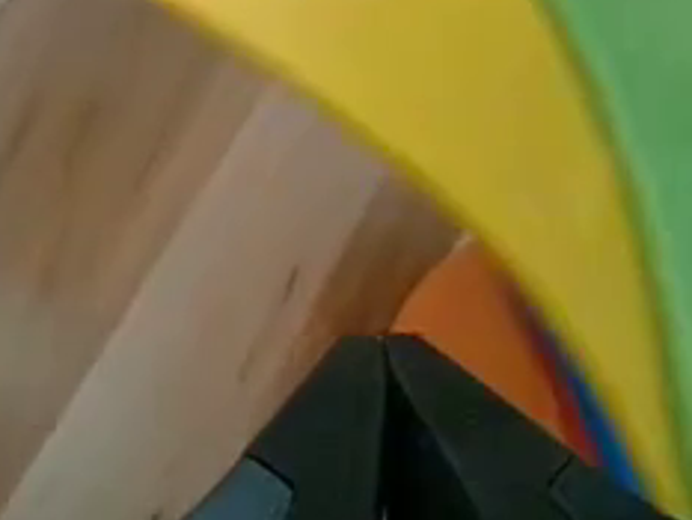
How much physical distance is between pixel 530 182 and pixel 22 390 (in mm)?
74

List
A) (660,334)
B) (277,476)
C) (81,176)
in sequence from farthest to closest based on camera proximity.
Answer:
(81,176) → (660,334) → (277,476)

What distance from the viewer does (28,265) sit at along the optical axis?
134 mm

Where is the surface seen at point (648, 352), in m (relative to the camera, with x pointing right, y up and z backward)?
(0.031, -0.009, -0.100)

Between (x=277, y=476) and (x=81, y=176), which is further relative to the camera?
(x=81, y=176)

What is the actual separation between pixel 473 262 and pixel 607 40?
2.45 inches

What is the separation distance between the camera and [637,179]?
0.342 ft

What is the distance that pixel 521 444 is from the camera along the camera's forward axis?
3.09 inches

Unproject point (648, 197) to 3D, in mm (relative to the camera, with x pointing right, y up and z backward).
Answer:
(32, 7, -104)

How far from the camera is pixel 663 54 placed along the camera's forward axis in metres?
0.114

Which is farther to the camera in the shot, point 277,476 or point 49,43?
point 49,43

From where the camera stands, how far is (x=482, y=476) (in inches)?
2.88

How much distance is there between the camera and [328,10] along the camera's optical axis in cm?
10.3

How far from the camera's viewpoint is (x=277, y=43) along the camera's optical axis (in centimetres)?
10.0

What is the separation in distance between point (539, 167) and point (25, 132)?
77 mm

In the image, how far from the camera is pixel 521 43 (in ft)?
0.355

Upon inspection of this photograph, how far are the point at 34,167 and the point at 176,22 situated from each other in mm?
36

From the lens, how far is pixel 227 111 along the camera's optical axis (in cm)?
15.7

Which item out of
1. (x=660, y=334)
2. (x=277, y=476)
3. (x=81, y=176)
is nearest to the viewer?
(x=277, y=476)

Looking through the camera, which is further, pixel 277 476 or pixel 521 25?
pixel 521 25

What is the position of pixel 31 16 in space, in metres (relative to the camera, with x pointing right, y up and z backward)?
(-0.048, 0.037, -0.143)

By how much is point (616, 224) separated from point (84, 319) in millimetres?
75

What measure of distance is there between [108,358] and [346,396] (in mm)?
60
